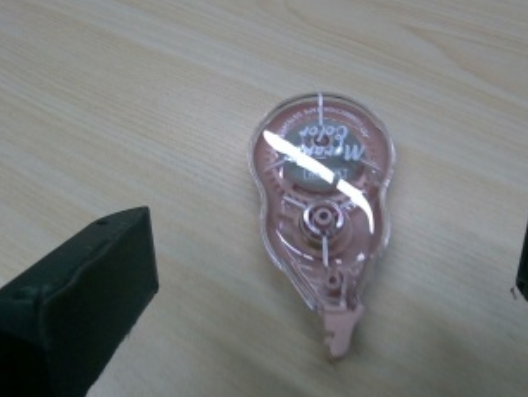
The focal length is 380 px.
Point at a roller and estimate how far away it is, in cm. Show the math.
Position in the image: (323, 201)
Edge pixels: (262, 220), (389, 229)
Size in the image = √((389 − 262)² + (229 − 220)²) = 127 px
True size ≈ 4.1 cm
Depth = focal length × true size ÷ size in the image = 380 × 4.1 ÷ 127 = 12.3 cm
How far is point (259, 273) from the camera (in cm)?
12.5
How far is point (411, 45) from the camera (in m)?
0.180
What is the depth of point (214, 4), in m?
0.200
